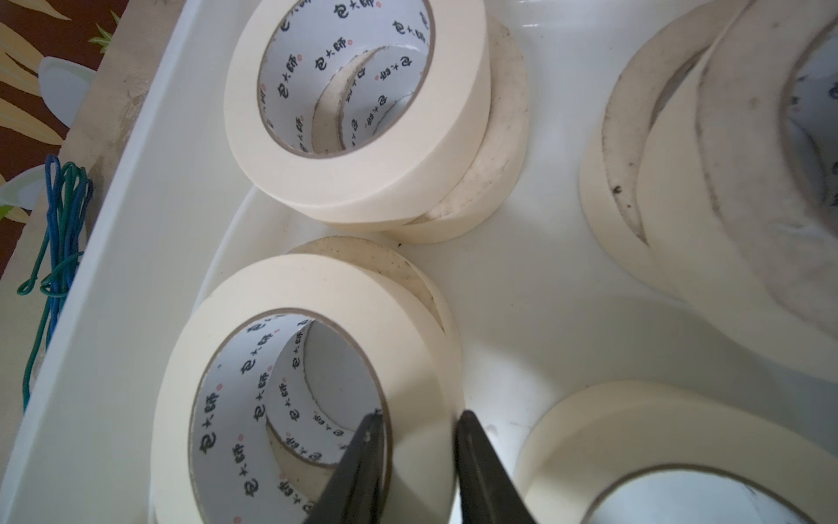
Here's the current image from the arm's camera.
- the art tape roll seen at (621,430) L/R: Right.
